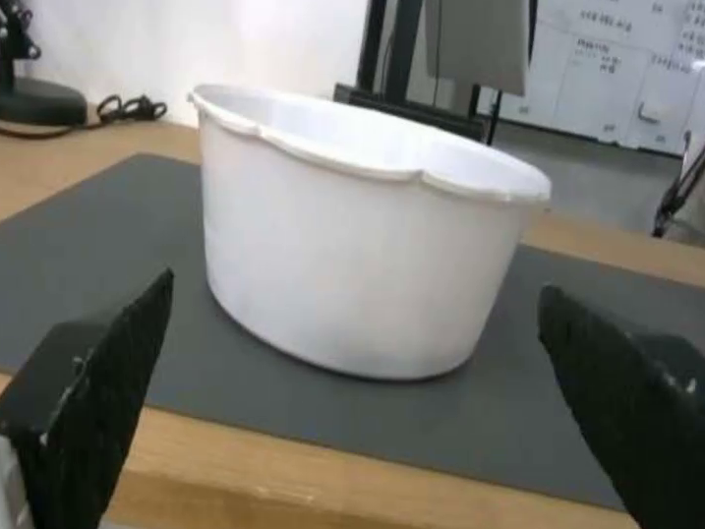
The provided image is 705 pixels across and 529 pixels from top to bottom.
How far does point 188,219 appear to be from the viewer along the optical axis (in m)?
0.42

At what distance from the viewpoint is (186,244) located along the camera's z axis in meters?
0.37

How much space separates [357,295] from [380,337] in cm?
2.6

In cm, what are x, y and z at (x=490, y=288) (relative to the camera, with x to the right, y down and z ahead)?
(7.8, 1.1, 28.1)

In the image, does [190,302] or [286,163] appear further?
[190,302]

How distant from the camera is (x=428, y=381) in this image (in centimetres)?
29.2

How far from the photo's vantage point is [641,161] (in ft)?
10.52

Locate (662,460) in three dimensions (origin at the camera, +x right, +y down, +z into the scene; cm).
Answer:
(5.8, 2.8, 9.1)

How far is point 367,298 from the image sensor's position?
0.809 ft

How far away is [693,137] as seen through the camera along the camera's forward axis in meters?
2.26

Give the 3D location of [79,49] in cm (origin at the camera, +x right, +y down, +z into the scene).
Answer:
(-44.0, -26.0, 74.9)

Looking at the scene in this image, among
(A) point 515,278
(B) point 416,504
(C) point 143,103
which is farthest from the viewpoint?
(C) point 143,103

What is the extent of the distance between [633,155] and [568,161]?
0.41 metres

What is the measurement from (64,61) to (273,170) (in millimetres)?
710

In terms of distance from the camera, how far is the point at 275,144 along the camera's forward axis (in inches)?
8.67

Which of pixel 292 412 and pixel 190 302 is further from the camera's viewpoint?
pixel 190 302

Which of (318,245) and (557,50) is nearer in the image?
(318,245)

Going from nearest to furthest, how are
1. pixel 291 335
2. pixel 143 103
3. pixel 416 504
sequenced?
pixel 416 504 → pixel 291 335 → pixel 143 103

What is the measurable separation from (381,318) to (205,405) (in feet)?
0.32

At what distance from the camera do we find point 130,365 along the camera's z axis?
4.03 inches

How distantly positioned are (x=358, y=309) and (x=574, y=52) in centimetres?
301.7

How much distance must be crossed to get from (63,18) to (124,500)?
0.74 m

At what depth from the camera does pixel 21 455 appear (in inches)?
2.81
